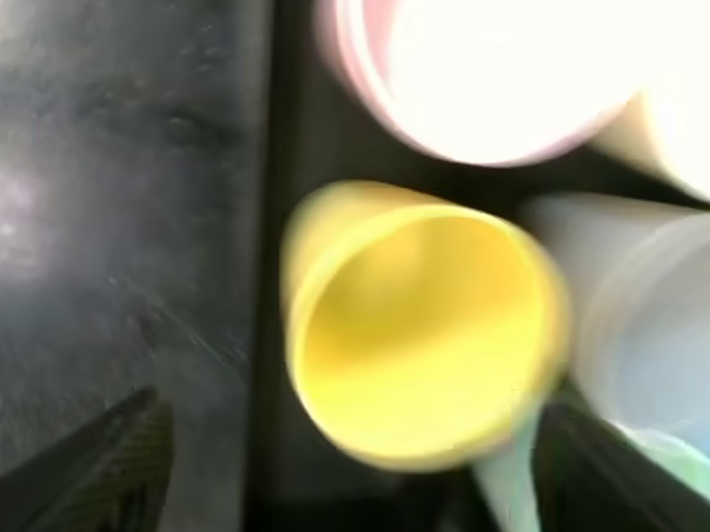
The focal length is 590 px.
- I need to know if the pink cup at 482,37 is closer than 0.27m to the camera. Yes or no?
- yes
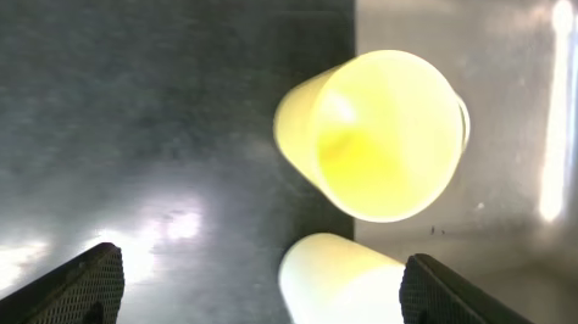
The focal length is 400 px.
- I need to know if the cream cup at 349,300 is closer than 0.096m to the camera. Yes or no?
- no
